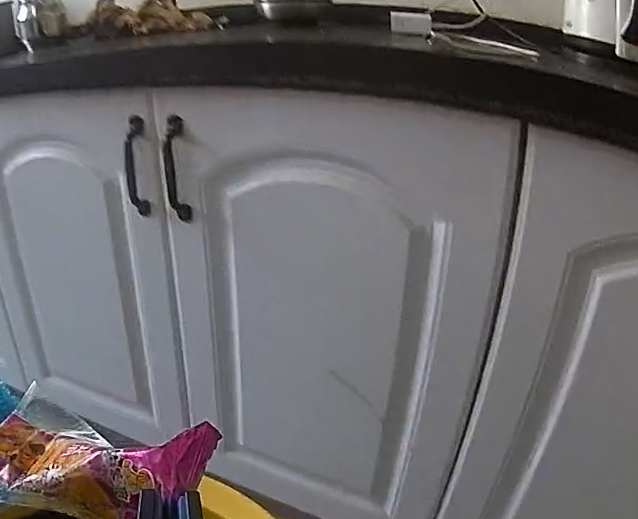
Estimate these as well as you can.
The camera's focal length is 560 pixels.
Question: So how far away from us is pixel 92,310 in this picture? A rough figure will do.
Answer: About 795mm.

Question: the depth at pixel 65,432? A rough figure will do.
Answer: About 140mm.

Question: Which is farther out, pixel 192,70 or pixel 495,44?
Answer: Pixel 495,44.

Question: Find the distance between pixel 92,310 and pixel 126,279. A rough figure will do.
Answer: About 108mm.

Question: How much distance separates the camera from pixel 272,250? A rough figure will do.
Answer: About 623mm.

